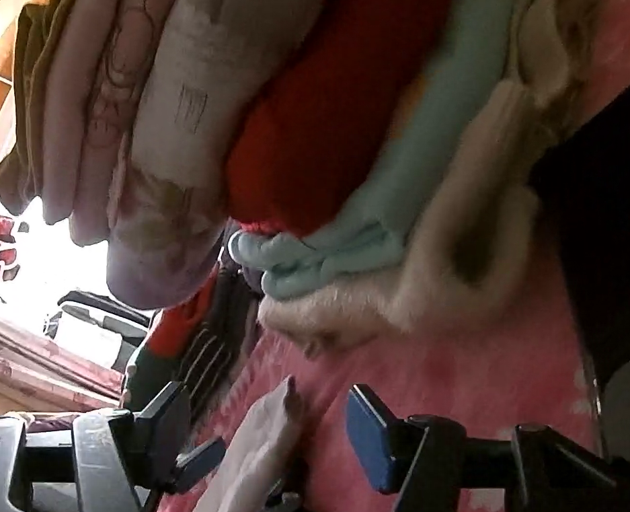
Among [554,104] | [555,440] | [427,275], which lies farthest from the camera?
[554,104]

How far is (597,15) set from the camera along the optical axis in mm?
198

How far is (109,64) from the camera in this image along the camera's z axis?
0.180 m

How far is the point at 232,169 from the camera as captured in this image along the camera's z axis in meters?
0.195

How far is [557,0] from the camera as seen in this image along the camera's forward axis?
186mm

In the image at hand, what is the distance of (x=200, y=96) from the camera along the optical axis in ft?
0.570

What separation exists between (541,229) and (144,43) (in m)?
0.168

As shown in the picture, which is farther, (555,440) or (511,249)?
(511,249)

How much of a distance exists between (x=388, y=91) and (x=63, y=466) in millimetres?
155

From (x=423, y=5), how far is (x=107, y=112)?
137 millimetres

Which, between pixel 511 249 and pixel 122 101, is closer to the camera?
pixel 511 249

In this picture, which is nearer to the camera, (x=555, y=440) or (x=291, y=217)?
(x=555, y=440)

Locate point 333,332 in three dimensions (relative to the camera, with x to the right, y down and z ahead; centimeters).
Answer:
(1.0, 4.2, 27.1)

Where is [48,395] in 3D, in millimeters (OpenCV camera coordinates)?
(-1308, 688, 2149)

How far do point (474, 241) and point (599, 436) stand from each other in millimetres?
73

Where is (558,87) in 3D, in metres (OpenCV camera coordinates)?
(0.101, -0.069, 0.180)

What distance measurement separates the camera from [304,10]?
6.42 inches

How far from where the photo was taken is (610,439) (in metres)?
0.106

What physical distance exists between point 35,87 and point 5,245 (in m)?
3.311

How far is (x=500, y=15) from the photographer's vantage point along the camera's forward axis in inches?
7.53

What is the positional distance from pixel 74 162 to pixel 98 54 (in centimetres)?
5.2

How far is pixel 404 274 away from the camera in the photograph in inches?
6.53

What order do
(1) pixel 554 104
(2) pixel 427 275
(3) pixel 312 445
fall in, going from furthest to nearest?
(3) pixel 312 445, (1) pixel 554 104, (2) pixel 427 275
